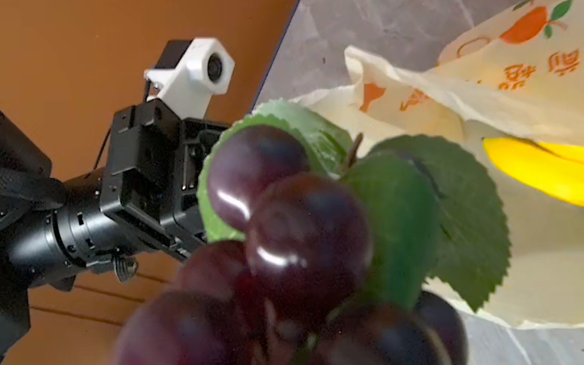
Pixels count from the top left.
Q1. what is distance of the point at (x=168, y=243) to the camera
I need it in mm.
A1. About 316 mm from the camera.

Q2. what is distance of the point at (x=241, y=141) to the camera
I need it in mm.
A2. About 103 mm from the camera.

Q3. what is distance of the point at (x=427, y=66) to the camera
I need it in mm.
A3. About 602 mm from the camera.

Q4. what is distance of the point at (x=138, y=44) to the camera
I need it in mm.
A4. About 750 mm from the camera.

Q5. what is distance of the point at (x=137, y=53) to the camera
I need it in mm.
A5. About 755 mm from the camera.

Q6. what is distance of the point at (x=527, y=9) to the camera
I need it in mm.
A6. About 426 mm from the camera.

